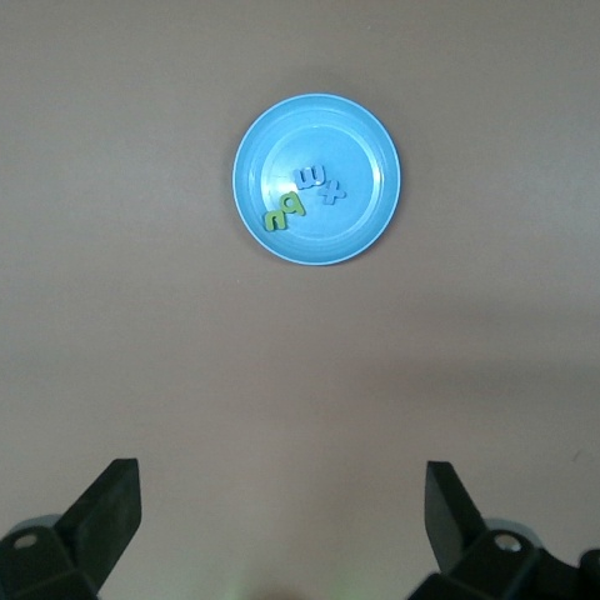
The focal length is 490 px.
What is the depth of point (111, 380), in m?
0.65
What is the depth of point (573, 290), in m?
0.60
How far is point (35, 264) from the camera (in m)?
0.63
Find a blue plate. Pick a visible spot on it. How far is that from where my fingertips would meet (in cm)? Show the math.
Where the fingertips would meet: pixel (282, 488), depth ≈ 16.4 cm
Blue plate: pixel (315, 165), depth ≈ 59.0 cm
Ahead = object depth - fingertip depth = 59.0 - 16.4 = 42.6 cm
Right of the fingertips ≈ 1.4 cm
Down from the fingertips ≈ -23.2 cm
Straight-line distance = sqrt(ahead^2 + right^2 + down^2) = sqrt(42.6^2 + 1.4^2 + (-23.2)^2) = 48.5 cm
